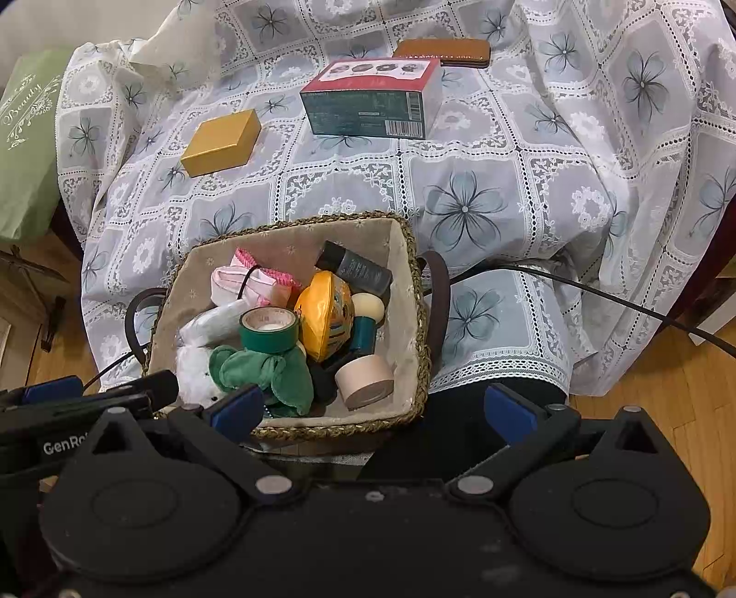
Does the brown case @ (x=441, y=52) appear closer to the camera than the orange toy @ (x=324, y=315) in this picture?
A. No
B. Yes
A
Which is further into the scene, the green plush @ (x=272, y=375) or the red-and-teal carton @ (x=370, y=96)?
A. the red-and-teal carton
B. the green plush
A
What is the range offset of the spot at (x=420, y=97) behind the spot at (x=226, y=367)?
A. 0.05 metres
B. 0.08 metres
A
